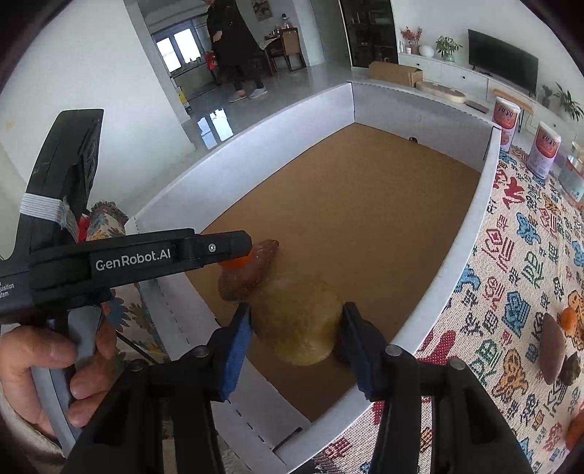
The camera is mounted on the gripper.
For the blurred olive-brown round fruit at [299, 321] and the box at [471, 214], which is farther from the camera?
The box.
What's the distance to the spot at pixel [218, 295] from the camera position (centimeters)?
25.3 centimeters.
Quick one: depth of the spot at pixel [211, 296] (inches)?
10.0 inches.
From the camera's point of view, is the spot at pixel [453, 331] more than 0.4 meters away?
Nope.
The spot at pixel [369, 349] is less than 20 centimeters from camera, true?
Yep.
